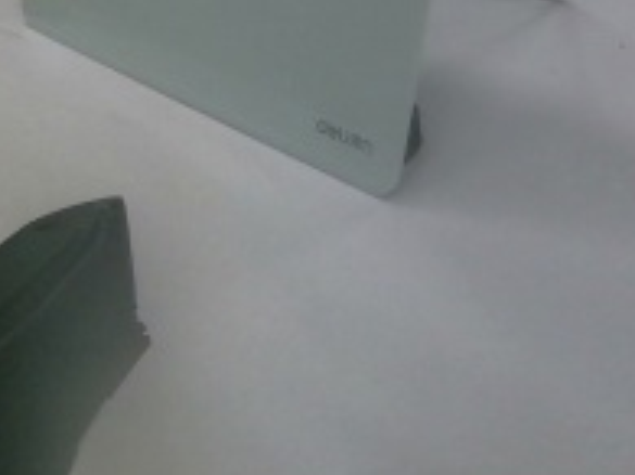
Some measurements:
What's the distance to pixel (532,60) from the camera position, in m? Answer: 0.252
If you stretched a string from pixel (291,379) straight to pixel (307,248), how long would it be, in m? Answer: 0.042
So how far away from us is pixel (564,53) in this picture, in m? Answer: 0.253
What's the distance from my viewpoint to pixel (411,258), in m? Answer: 0.190
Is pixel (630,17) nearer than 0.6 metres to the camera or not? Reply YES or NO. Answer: YES.
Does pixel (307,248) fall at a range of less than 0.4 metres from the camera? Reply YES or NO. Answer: YES.
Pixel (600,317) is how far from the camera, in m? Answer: 0.167
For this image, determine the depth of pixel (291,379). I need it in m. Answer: 0.169
